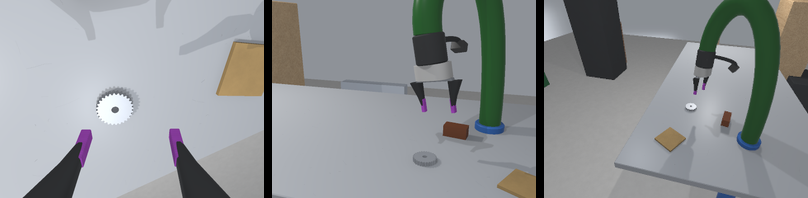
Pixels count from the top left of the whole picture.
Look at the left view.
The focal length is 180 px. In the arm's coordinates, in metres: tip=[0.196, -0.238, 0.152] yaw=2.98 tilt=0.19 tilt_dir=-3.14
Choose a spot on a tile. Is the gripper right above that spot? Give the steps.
Tile: at (248, 69)
Going straight down, the gripper lands at: (119, 83)
Gap right in the image: about 0.211 m
Gap up in the image: about 0.007 m
Image right, in the arm's axes = (cos(yaw), sin(yaw)) = (cos(2.98), sin(2.98)) = (-0.987, 0.161)
Image up, in the arm's axes = (-sin(yaw), cos(yaw)) = (-0.161, -0.987)
Move = gap right * image right + gap up * image up = 0.211 * (-0.987, 0.161) + 0.007 * (-0.161, -0.987) = (-0.209, 0.027) m
Target = tip + move = (0.196, -0.238) + (-0.209, 0.027) = (-0.013, -0.211) m
Length of the move = sqrt((-0.209)^2 + 0.027^2) = 0.211 m
Lined up (within 0.02 m)? 0.211 >= 0.02, so no
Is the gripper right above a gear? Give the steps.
Gear: at (112, 102)
Going straight down, the gripper lands at: (119, 83)
Gap right in the image: about -0.012 m
Gap up in the image: about -0.025 m
Image right, in the arm's axes = (cos(yaw), sin(yaw)) = (cos(2.98), sin(2.98)) = (-0.987, 0.161)
Image up, in the arm's axes = (-sin(yaw), cos(yaw)) = (-0.161, -0.987)
Move = gap right * image right + gap up * image up = -0.012 * (-0.987, 0.161) + (-0.025) * (-0.161, -0.987) = (0.016, 0.023) m
Target = tip + move = (0.196, -0.238) + (0.016, 0.023) = (0.212, -0.215) m
Length of the move = sqrt(0.016^2 + 0.023^2) = 0.028 m
Lined up (within 0.02 m)? 0.028 >= 0.02, so no
